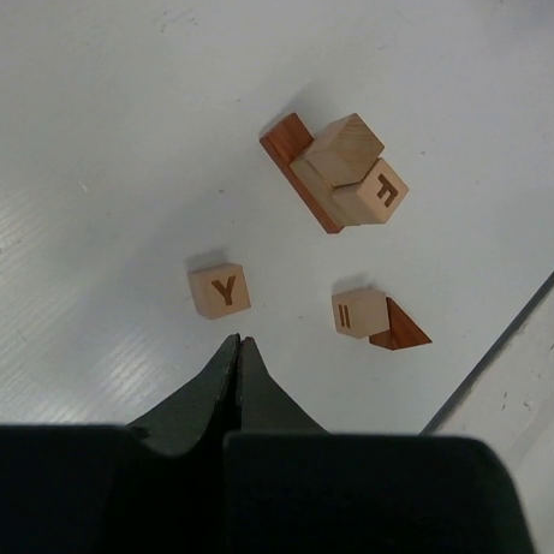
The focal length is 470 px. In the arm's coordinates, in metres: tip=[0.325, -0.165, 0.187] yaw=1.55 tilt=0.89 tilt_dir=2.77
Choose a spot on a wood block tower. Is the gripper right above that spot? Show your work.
Wood block tower: at (350, 178)
Spot straight below the gripper: (147, 299)
Offset right in the image ≈ 0.112 m
Offset up in the image ≈ 0.077 m
Image right, in the arm's axes = (cos(yaw), sin(yaw)) = (cos(1.55), sin(1.55)) = (0.021, 1.000)
Image up, in the arm's axes = (-sin(yaw), cos(yaw)) = (-1.000, 0.021)
Move = offset right * image right + offset up * image up = 0.112 * (0.021, 1.000) + 0.077 * (-1.000, 0.021) = (-0.075, 0.114) m
Goal = tip + move = (0.325, -0.165) + (-0.075, 0.114) = (0.250, -0.051) m
Distance to move = sqrt((-0.075)^2 + 0.114^2) = 0.136 m
Lined up (within 0.02 m)? 0.136 >= 0.02, so no
